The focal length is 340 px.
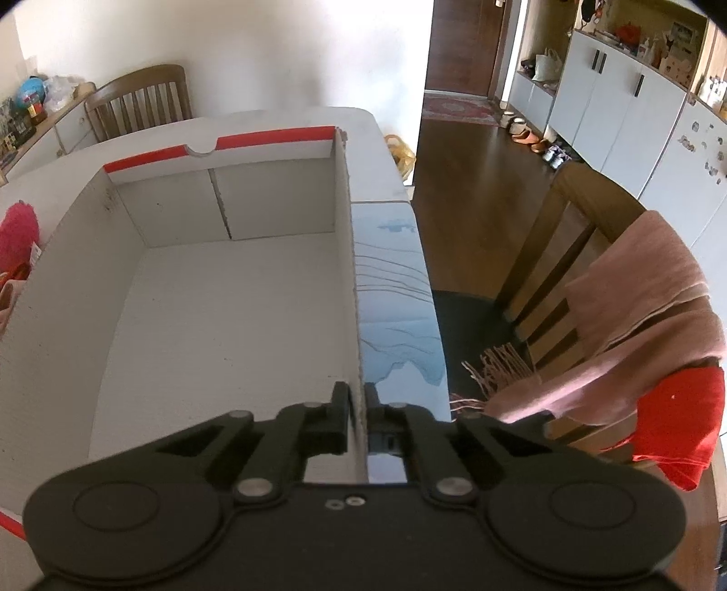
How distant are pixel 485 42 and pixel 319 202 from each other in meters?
2.948

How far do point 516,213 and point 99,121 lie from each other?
1.920m

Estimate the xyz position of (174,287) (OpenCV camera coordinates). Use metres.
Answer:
(-0.161, -0.022, 0.266)

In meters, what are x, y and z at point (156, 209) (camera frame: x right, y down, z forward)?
(-0.179, -0.091, 0.253)

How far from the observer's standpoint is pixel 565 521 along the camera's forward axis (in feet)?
0.134

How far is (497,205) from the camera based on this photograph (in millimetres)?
1544

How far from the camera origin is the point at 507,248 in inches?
53.63

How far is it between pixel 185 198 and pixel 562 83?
2443mm

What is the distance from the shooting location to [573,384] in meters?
0.377

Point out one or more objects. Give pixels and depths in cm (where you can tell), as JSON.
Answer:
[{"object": "red cloth", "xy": [681, 423]}, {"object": "pink scarf", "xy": [636, 328], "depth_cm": 30.6}]

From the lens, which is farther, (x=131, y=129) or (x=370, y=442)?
(x=131, y=129)

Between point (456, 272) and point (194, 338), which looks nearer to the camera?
point (194, 338)

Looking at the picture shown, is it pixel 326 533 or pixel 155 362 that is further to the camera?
pixel 155 362

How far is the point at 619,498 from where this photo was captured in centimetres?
4.2

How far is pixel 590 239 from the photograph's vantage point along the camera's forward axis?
45.8 centimetres

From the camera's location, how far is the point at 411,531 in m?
0.046

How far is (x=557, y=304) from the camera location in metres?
0.516

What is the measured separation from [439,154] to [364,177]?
66.98 inches
